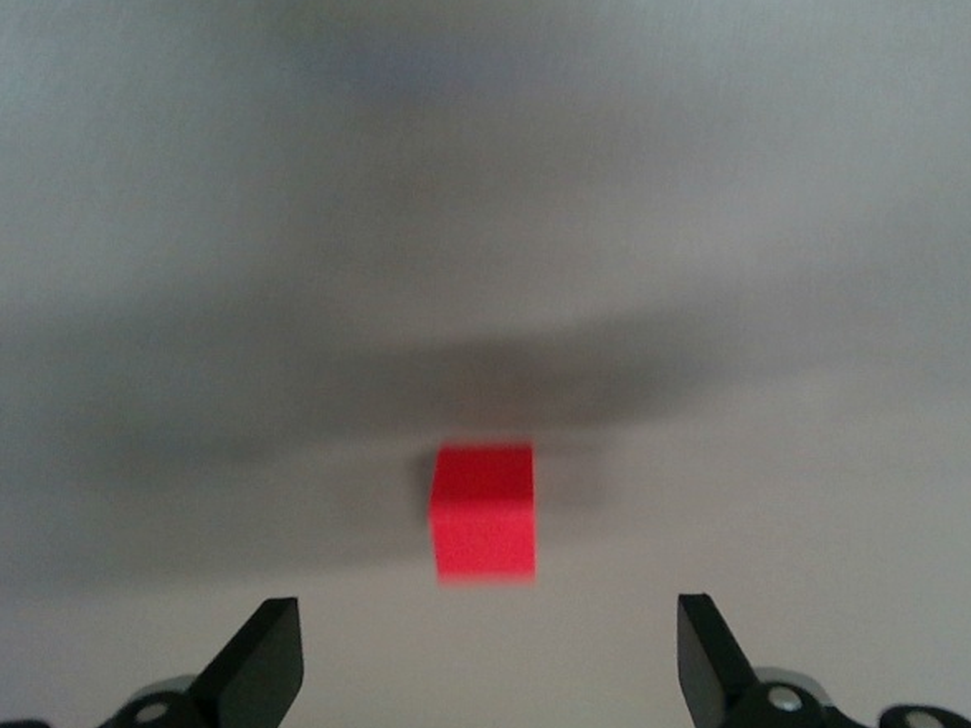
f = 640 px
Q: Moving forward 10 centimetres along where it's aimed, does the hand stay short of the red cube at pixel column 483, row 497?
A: No.
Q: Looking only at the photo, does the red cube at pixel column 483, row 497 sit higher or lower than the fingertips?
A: Higher.
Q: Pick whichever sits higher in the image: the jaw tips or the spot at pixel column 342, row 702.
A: The jaw tips.
